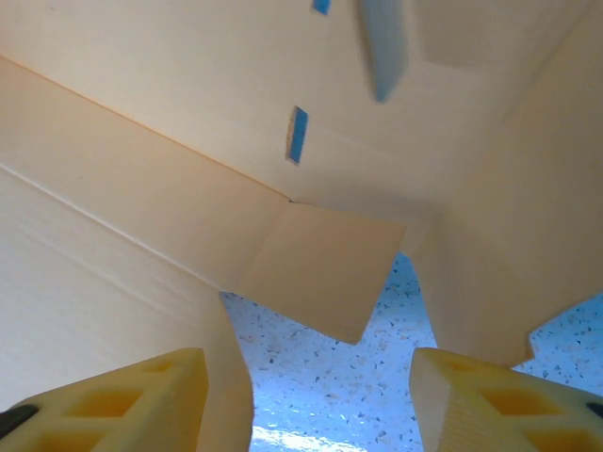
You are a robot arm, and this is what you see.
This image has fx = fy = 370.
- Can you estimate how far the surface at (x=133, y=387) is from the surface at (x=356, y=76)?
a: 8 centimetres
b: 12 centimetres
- a
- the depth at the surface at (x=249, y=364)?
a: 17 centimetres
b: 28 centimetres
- a
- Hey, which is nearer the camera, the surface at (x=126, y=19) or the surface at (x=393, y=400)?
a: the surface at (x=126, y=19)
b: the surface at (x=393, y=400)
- a
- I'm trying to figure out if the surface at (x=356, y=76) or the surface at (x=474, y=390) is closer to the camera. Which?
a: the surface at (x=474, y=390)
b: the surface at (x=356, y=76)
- a
